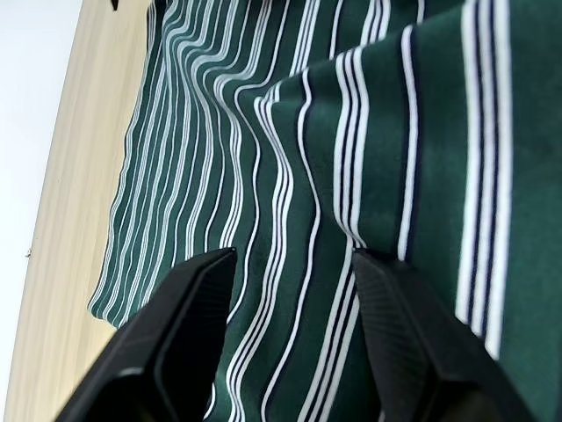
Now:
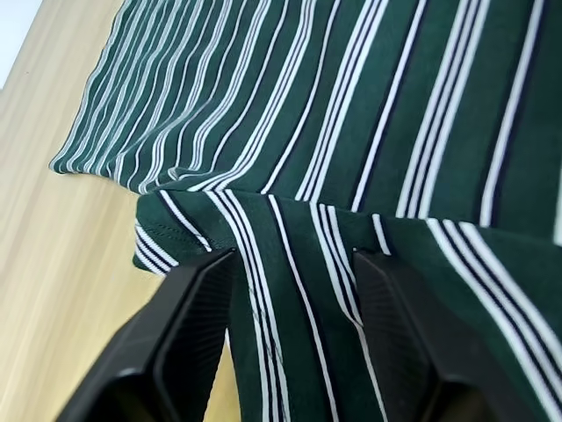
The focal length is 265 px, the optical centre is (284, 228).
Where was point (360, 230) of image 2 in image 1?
moved
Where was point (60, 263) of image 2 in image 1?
hidden
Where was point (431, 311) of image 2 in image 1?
on the gripper
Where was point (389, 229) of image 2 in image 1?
moved
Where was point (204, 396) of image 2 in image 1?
on the gripper
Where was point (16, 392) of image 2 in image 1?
out of view
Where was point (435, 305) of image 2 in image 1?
on the gripper
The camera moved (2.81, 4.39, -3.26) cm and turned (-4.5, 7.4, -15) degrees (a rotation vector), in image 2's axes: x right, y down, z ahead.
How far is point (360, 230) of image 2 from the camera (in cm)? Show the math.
Same point in image 1: it moved, so can't triangulate
Depth by eye ≈ 9.4 cm
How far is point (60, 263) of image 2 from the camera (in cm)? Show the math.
Same point in image 1: hidden, so can't triangulate
Depth by eye ≈ 22.1 cm
